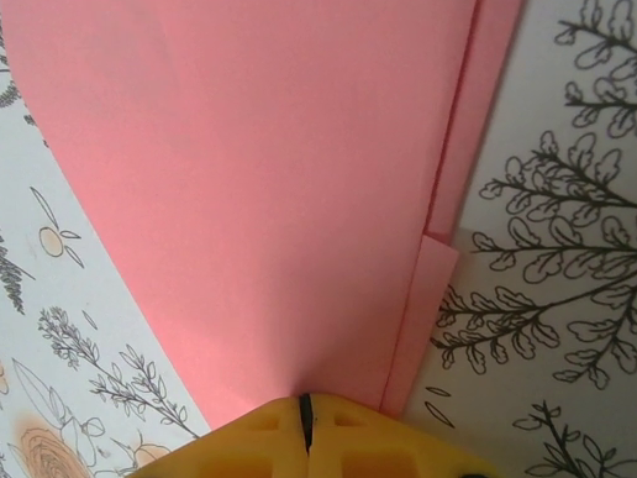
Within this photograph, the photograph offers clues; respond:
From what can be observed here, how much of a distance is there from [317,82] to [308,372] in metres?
0.051

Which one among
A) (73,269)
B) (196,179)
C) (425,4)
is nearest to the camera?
(425,4)

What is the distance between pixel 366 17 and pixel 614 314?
0.051 meters

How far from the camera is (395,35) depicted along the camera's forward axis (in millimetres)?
63

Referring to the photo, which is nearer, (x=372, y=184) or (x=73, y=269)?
(x=372, y=184)

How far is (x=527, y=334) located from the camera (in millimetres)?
70

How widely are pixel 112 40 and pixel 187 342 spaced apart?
62 millimetres

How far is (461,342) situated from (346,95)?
0.041m

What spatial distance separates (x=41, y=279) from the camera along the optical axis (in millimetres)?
123

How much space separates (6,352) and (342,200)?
0.427 ft

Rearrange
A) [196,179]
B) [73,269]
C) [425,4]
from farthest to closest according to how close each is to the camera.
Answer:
[73,269], [196,179], [425,4]

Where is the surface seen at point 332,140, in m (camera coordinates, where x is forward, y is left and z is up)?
(0.072, -0.002, 0.015)

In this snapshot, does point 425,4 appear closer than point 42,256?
Yes

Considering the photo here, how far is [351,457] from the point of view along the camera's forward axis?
7.0cm

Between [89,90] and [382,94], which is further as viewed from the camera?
[89,90]

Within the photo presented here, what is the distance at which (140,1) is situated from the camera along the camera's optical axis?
0.080 metres

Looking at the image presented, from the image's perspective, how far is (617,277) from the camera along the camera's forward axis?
0.062 m

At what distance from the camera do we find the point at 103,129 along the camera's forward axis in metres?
0.094

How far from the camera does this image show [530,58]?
0.192 feet

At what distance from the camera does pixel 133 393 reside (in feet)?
0.394

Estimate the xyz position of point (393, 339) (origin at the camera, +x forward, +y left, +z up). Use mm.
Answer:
(79, -12, -16)

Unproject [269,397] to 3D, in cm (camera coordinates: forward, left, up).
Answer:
(9.5, 1.0, -3.1)
